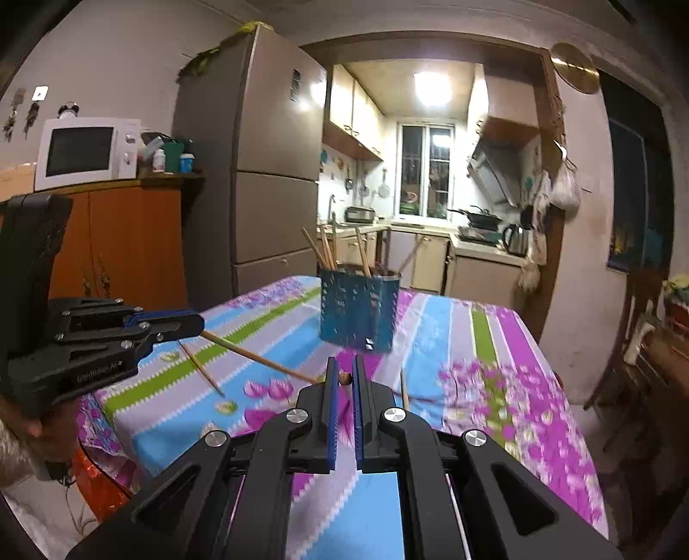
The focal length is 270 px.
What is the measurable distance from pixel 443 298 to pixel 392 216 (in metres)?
2.898

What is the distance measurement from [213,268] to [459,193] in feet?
10.405

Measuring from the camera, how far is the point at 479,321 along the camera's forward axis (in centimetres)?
61.0

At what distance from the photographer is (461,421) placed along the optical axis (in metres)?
0.289

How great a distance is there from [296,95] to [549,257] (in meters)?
1.512

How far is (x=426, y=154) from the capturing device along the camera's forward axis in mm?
3125

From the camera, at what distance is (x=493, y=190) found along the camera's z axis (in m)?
2.126

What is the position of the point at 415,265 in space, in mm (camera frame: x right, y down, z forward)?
(851, -336, 3047)

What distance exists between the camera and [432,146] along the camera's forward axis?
10.056ft

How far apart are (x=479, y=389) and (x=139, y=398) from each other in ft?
1.674

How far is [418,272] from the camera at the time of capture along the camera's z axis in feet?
10.041

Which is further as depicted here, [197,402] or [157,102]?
[157,102]

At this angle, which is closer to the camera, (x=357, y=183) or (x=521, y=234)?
(x=521, y=234)

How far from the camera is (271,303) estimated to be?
2.215 feet

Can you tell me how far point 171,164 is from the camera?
0.769 meters

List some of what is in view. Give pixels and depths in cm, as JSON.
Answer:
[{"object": "orange cabinet", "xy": [129, 241], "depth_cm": 70.1}]

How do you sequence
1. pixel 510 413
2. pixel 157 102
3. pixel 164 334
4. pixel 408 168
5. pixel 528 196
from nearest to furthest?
pixel 164 334 → pixel 510 413 → pixel 157 102 → pixel 528 196 → pixel 408 168

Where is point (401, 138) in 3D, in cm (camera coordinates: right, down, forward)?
(81.0, -214.5, 314.8)
